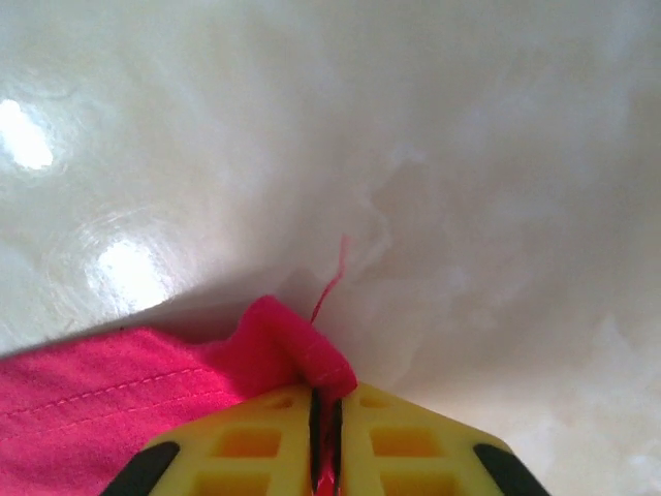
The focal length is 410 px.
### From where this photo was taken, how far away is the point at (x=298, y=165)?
Roughly 6.9 centimetres from the viewpoint.

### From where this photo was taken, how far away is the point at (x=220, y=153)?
Roughly 6.8 centimetres from the viewpoint.

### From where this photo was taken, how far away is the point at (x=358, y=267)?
Roughly 7.8 centimetres from the viewpoint.

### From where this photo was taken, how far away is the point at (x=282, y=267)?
Roughly 7.8 centimetres from the viewpoint.

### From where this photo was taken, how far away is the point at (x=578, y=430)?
Roughly 10.1 centimetres from the viewpoint.

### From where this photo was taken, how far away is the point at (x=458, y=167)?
Roughly 6.9 centimetres from the viewpoint.

